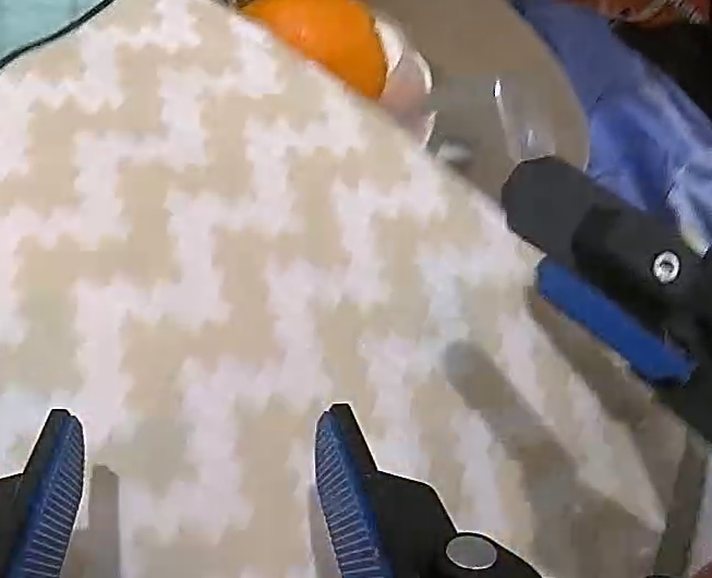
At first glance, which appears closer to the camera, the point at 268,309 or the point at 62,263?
the point at 62,263

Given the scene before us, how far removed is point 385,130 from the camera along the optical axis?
232 mm

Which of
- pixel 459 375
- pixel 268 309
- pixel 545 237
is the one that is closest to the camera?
pixel 545 237

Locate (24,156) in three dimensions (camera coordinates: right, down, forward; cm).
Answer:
(-9.3, -3.8, 17.1)

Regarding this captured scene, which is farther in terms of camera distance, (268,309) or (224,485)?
(268,309)

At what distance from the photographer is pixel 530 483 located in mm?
197

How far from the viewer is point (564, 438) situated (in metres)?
0.212

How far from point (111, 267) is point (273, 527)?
7.9cm

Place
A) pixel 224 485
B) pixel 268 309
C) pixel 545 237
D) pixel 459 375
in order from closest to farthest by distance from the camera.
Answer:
pixel 545 237 < pixel 224 485 < pixel 268 309 < pixel 459 375

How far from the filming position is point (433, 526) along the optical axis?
0.293 ft

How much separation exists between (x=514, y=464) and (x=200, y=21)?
0.185m

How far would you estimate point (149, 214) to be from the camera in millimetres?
181

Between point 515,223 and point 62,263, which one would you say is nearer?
point 515,223

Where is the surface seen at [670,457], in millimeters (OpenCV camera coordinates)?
(125, 64, 235)

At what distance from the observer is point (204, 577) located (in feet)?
0.457

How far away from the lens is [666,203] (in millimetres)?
652

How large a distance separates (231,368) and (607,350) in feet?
0.476

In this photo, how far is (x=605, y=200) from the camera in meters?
0.129

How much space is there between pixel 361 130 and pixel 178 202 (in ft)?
0.242

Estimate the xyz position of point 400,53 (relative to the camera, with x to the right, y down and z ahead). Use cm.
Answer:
(2.8, -12.7, 35.1)

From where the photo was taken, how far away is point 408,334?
0.203 meters

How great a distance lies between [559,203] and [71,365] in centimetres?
11.6

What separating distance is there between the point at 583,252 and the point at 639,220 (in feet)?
0.042
